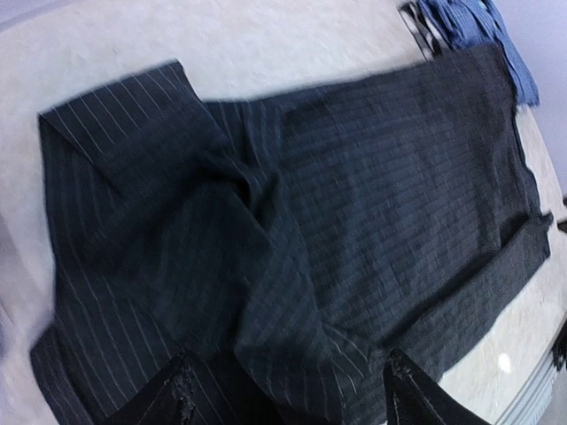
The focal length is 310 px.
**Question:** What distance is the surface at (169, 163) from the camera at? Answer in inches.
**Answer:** 8.5

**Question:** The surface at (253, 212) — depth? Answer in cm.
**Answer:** 23.1

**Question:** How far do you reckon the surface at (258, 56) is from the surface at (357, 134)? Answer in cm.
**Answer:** 12.7

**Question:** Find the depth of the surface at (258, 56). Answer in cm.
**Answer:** 28.7

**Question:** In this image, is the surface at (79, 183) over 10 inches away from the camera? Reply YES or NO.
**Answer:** NO.

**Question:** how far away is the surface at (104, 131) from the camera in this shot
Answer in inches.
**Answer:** 8.1

